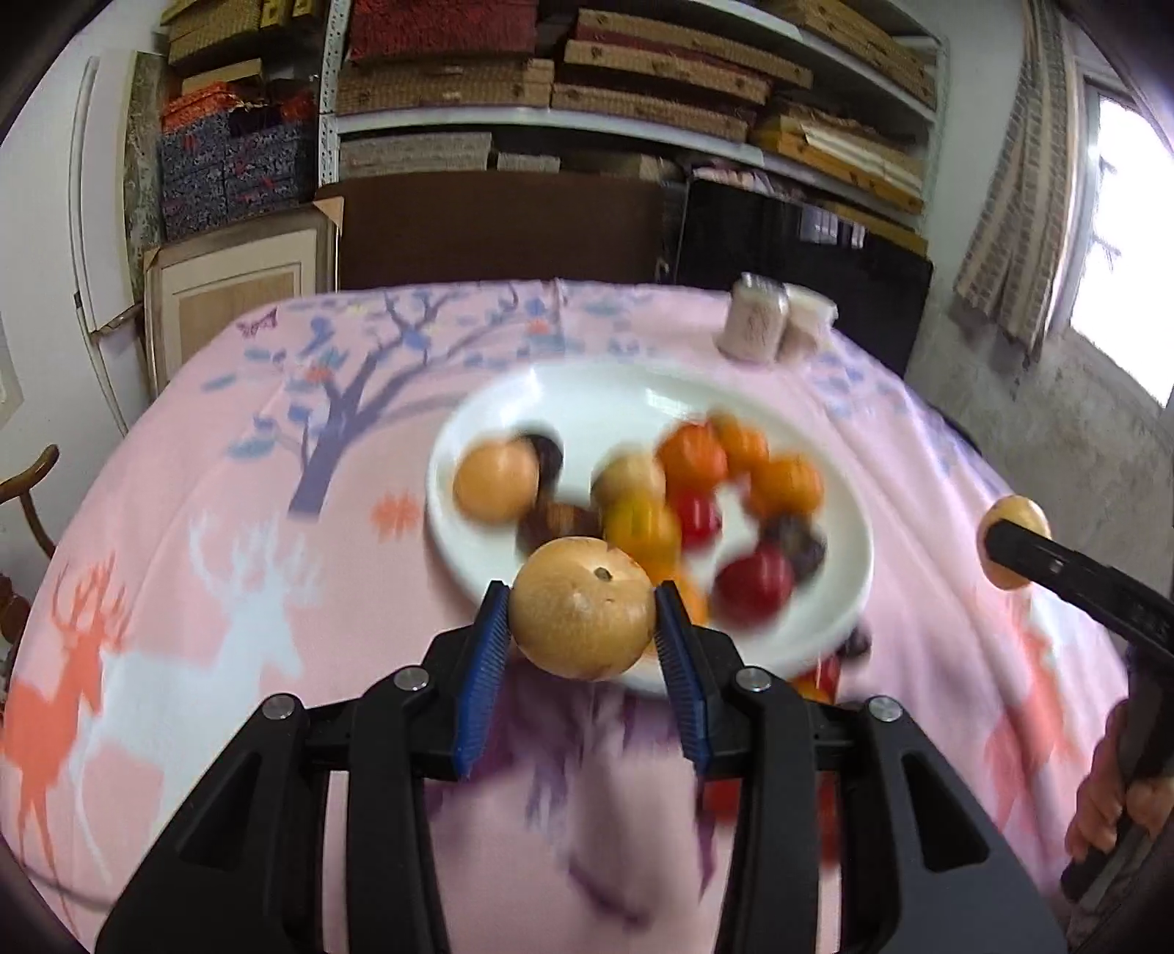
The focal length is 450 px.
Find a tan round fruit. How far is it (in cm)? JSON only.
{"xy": [580, 597], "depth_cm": 10.5}
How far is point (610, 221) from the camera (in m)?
1.017
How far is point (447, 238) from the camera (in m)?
0.959
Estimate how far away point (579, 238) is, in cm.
102.9
